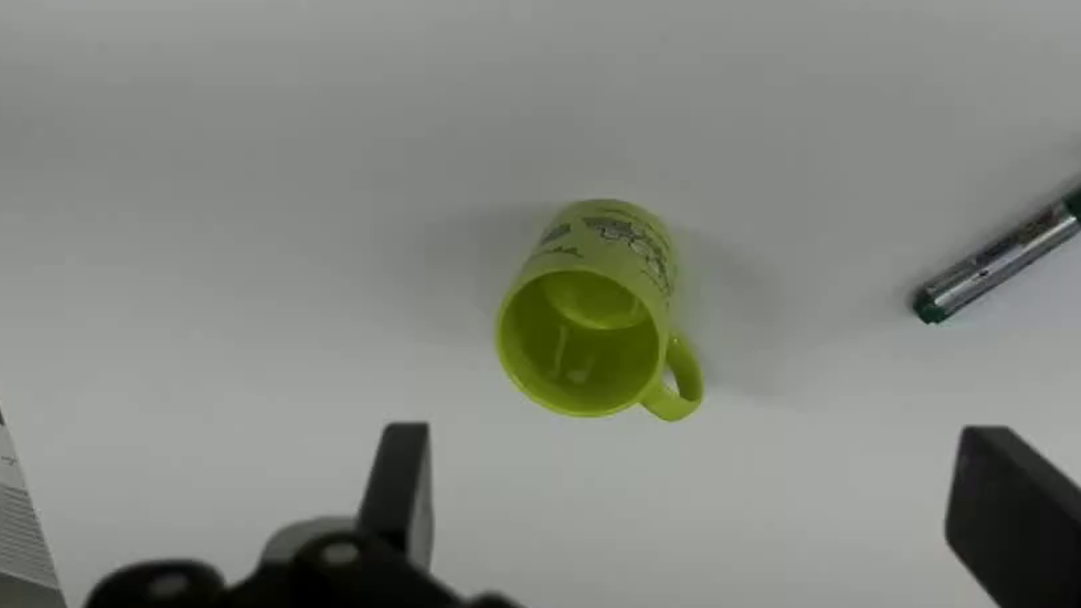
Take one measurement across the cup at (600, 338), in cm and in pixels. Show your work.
Actual size ~ 12.0 cm
Edge pixels: (600, 200), (600, 415)
Apparent size = 415 - 200 = 215 px
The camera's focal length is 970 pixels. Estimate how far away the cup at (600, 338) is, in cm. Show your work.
Depth = focal length * actual size / apparent size = 970 * 12.0 / 215 = 54.1 cm
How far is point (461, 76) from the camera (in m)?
0.532
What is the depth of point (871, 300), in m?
0.545
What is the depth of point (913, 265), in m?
0.530
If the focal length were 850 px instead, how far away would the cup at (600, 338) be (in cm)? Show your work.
Depth = focal length * actual size / apparent size = 850 * 12.0 / 215 = 47.4 cm
